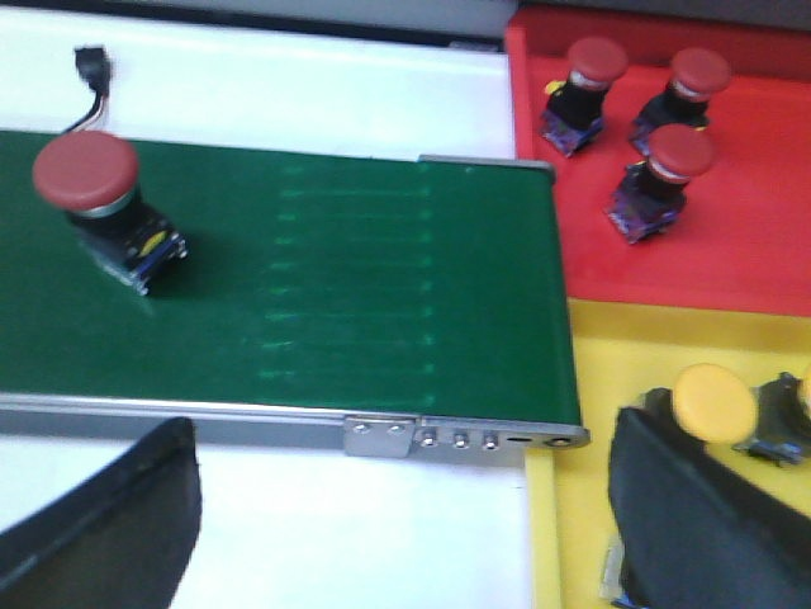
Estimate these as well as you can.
Question: Within the frame, could more equal-width items be lined up side by side to the right of the yellow button at (714, 402) than to its left?
a: no b: yes
Answer: a

Question: If the next step is grabbing the yellow button at (714, 402), which way, right or left in the camera image, should the gripper head?
a: left b: right
Answer: b

